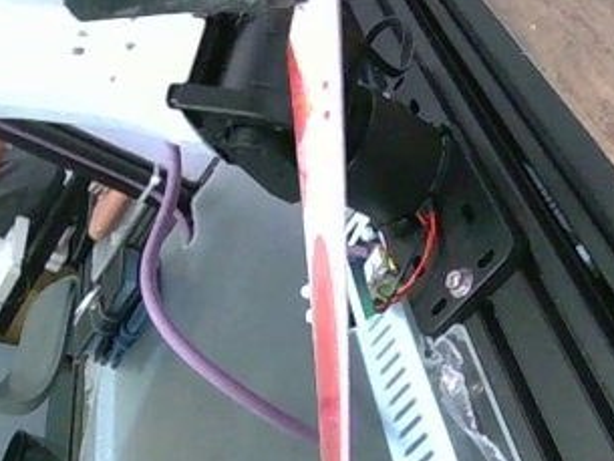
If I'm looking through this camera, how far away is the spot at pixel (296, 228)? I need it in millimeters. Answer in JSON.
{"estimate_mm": 586}
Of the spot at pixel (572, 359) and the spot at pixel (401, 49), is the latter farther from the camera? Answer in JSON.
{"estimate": true}
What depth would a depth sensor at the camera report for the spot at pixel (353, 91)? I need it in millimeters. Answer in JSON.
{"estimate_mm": 412}
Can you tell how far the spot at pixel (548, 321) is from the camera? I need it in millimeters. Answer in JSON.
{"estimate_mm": 342}
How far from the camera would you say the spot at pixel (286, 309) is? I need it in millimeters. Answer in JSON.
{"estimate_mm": 548}
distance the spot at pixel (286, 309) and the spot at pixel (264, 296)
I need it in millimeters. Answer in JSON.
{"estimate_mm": 39}
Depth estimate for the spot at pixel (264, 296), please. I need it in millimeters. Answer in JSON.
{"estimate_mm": 582}
